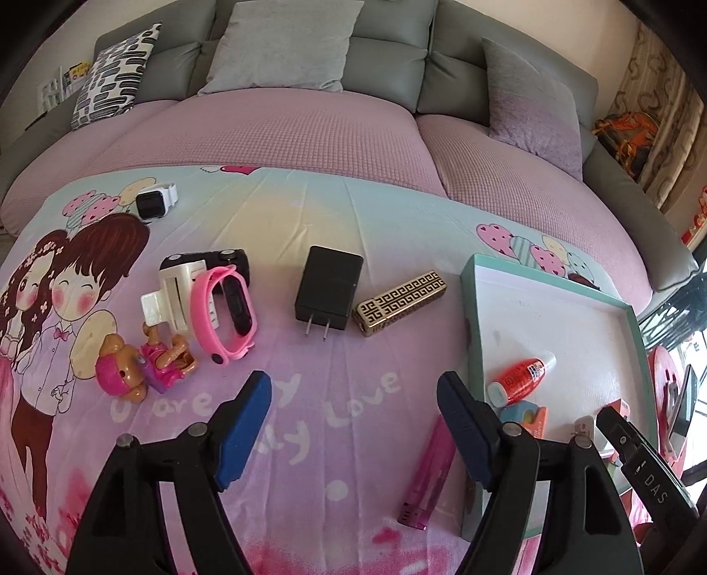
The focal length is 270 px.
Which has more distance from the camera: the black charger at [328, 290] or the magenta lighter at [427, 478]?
black charger
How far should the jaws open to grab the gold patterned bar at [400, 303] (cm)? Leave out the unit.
2.1
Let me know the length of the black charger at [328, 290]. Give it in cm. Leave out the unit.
5.7
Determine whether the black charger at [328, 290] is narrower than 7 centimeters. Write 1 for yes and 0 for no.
1
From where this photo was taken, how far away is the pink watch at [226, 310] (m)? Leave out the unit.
0.190
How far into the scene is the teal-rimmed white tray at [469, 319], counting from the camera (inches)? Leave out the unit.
8.0
